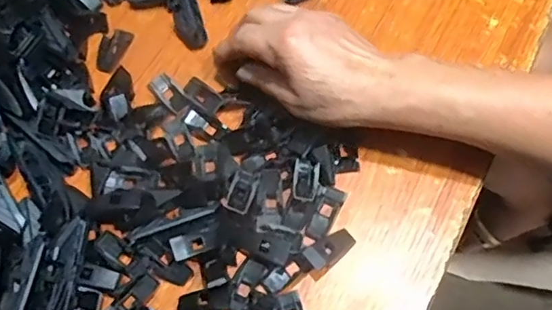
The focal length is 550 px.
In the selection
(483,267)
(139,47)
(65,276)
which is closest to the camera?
(65,276)

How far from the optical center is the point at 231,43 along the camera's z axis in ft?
1.348

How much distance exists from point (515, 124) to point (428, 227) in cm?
9.7

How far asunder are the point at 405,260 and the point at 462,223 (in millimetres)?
51

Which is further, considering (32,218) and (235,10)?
(235,10)

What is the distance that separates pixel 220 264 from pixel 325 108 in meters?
0.132

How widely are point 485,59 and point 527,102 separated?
0.367 ft

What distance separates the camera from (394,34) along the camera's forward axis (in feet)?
1.543

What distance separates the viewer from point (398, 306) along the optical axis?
14.61 inches

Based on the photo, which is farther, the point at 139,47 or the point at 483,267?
the point at 483,267

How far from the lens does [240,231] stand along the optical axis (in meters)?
0.399

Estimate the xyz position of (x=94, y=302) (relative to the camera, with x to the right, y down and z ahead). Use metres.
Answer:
(-0.129, 0.105, 0.389)

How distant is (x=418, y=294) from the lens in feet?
1.227

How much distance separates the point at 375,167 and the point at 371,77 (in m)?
0.077

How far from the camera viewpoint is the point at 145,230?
39.6 cm

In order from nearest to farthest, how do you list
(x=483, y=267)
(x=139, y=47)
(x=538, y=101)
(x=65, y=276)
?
(x=538, y=101), (x=65, y=276), (x=139, y=47), (x=483, y=267)

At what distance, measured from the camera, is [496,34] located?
45.8 cm

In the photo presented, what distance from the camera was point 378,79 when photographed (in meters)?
0.371

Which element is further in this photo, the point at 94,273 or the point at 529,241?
the point at 529,241

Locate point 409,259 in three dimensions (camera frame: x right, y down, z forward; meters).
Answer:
(0.096, 0.075, 0.386)

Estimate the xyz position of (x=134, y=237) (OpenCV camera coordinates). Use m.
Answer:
(-0.101, 0.059, 0.391)

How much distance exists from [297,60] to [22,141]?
0.231 m

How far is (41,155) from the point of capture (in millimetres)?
438
